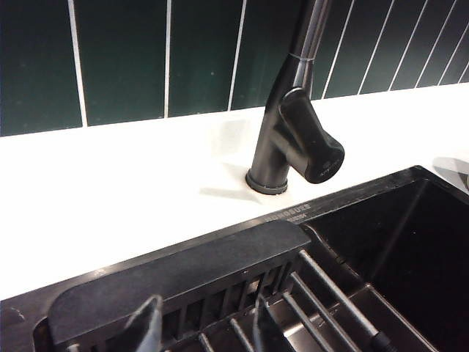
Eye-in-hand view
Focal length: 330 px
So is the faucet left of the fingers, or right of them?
I'm going with right.

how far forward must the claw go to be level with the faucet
Still 21.9 cm.

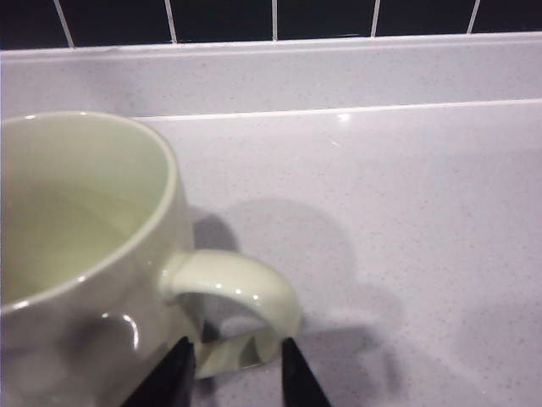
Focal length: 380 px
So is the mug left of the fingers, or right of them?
I'm going with left.

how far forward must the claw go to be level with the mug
Still 0.6 cm.

